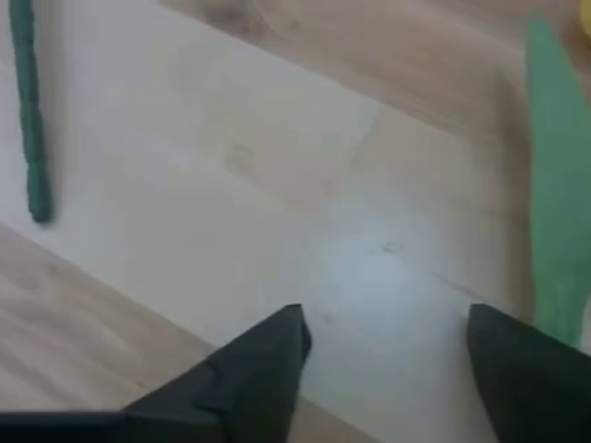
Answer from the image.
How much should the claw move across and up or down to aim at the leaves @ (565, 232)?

3.9 cm right, then 2.4 cm up.

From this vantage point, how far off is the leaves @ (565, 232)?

9.8 cm.

